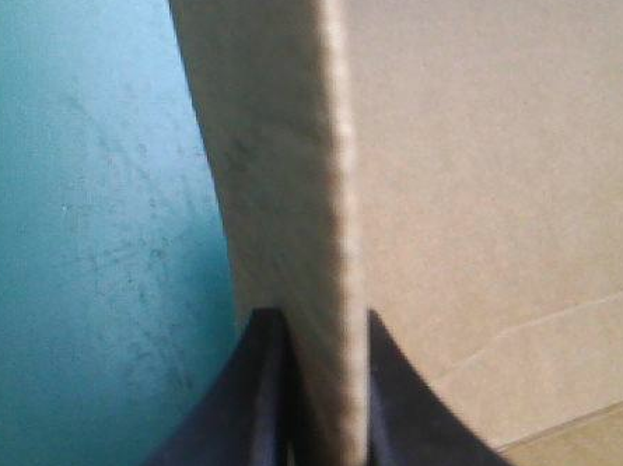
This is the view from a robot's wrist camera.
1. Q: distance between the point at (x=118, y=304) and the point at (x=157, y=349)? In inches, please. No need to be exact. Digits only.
1
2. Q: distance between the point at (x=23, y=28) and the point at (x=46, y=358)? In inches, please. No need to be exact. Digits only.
6
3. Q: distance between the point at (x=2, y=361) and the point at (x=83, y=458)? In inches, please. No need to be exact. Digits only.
2
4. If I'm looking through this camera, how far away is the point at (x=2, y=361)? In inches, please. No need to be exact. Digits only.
12
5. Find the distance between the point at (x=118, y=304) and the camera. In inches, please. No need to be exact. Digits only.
12
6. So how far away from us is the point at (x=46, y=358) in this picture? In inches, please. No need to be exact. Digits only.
12
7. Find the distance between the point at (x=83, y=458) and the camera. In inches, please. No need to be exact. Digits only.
12
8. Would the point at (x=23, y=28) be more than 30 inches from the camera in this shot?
No.
